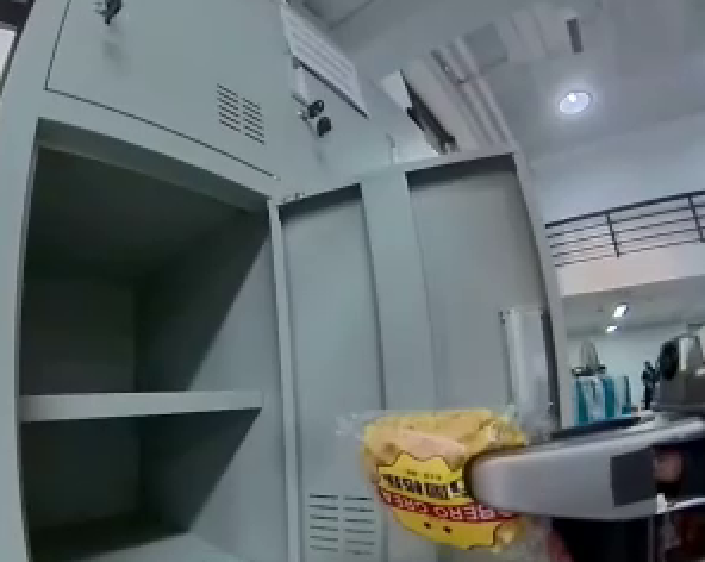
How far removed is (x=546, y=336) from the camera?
311mm

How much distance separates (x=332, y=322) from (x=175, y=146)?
0.220 metres

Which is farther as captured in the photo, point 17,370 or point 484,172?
point 484,172

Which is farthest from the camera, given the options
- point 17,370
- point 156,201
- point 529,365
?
point 156,201

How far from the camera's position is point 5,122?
0.183 meters

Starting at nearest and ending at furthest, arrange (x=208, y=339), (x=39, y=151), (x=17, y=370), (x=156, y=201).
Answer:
(x=17, y=370) → (x=39, y=151) → (x=156, y=201) → (x=208, y=339)

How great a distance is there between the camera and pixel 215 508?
0.378 meters

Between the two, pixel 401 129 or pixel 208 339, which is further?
pixel 401 129

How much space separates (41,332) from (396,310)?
54.6 cm

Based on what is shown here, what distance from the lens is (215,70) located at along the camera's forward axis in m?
0.394

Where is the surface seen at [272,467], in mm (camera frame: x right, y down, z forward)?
(-77, 198, 343)

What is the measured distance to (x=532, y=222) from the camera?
33.9 cm

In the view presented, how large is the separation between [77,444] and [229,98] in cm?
56.4

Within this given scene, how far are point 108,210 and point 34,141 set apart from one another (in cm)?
15.2

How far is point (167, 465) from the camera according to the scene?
45.7cm

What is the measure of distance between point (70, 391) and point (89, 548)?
0.272 meters

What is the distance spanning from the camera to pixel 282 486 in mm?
326

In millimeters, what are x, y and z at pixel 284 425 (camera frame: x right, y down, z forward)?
(-60, 136, 323)

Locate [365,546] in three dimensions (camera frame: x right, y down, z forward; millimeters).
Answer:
(28, 239, 282)

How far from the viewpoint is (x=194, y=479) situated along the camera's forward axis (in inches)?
16.26

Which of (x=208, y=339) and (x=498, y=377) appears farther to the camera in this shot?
(x=208, y=339)

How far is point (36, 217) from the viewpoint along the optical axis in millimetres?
316

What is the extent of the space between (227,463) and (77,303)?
15.91 inches
